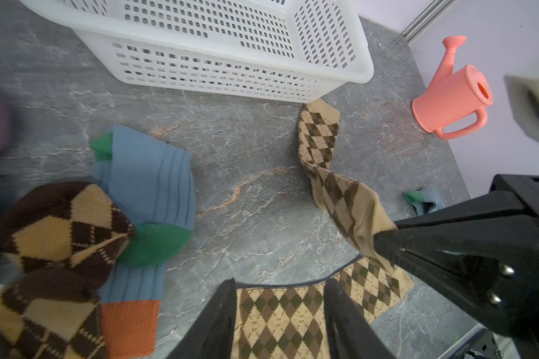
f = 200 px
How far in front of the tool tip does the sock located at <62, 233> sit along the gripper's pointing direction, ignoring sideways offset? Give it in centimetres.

7.0 centimeters.

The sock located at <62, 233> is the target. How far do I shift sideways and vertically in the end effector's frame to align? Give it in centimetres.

18.0 centimeters left; 2.9 centimeters down.

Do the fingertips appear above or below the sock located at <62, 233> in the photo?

Below.

